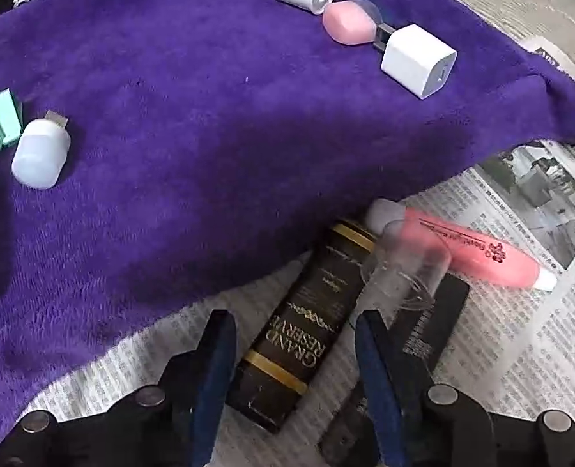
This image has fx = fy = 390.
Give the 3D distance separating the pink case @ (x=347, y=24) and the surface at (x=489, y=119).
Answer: 9.7 centimetres
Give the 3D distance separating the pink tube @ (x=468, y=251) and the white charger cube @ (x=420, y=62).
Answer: 9.6 centimetres
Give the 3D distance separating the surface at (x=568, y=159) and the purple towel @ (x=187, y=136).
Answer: 20.9 centimetres
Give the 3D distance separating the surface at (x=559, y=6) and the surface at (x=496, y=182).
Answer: 34.8 centimetres
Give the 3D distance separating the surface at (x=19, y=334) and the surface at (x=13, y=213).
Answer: 7.8 centimetres
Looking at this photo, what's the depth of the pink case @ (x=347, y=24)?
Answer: 19.2 centimetres
